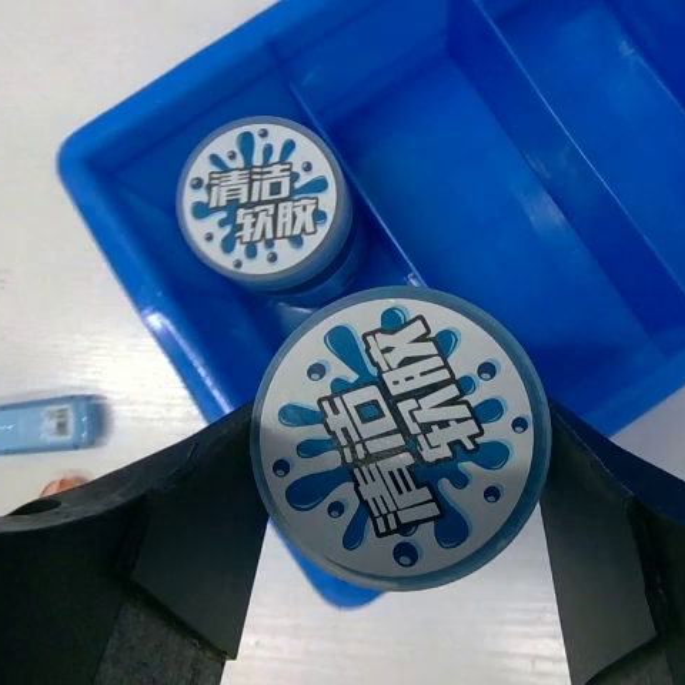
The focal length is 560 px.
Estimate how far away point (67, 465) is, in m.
0.28
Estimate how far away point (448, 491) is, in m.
0.11
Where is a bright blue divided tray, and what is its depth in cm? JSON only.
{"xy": [635, 177], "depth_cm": 27.9}
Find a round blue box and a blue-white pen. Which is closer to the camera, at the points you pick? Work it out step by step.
Round blue box: at (401, 435), depth ≈ 11.2 cm
Blue-white pen: at (52, 424), depth ≈ 26.4 cm
Compare the depths: 11.2 < 26.4
Closer to the camera: round blue box
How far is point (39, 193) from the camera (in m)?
0.29
